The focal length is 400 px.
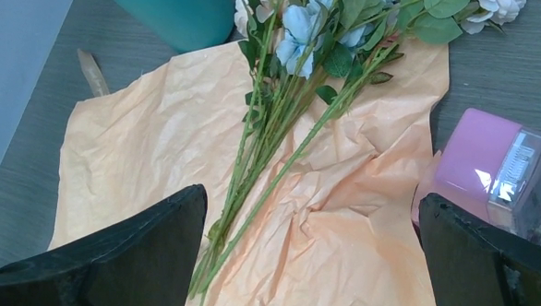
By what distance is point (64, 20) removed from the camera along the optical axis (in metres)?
0.752

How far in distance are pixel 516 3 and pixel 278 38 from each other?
250mm

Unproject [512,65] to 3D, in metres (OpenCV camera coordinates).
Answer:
(0.224, -0.081, 0.344)

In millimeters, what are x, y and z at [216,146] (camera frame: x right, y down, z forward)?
(-63, -8, 490)

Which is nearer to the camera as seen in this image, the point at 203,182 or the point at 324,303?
the point at 324,303

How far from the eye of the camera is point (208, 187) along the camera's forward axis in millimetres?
477

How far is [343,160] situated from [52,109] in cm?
51.6

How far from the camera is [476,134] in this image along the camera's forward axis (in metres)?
0.163

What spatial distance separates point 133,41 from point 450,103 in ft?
1.560

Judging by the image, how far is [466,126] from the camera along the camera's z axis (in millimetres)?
166

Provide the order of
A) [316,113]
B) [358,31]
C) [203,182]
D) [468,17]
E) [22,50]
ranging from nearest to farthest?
[468,17] < [358,31] < [316,113] < [203,182] < [22,50]

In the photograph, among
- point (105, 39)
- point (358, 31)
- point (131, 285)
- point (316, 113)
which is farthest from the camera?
point (105, 39)

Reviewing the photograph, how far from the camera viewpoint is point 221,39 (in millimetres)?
519

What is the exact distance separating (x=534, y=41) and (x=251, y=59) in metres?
0.284

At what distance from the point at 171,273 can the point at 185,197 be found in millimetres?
25

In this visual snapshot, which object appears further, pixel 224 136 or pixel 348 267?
pixel 224 136

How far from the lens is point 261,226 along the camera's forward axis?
418 mm

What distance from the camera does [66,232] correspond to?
56.8 cm

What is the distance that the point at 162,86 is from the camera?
21.16 inches

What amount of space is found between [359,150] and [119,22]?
1.541 feet

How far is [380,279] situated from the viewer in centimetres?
33.6

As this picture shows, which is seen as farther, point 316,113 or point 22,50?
point 22,50

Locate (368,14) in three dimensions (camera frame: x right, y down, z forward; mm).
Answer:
(98, -138, 387)
